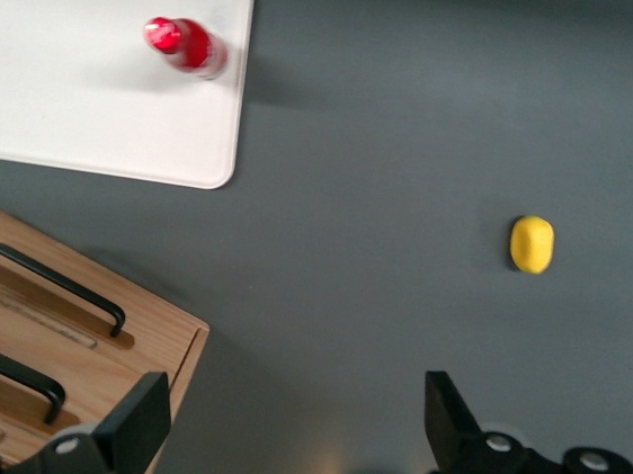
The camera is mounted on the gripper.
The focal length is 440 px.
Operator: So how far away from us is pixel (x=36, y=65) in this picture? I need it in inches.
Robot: It's about 20.6 inches away.
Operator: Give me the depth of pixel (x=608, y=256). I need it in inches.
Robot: Looks like 25.2 inches.
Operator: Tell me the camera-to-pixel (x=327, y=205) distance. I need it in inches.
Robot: Depth: 23.4 inches.
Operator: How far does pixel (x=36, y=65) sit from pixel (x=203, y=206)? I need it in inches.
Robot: The distance is about 10.2 inches.
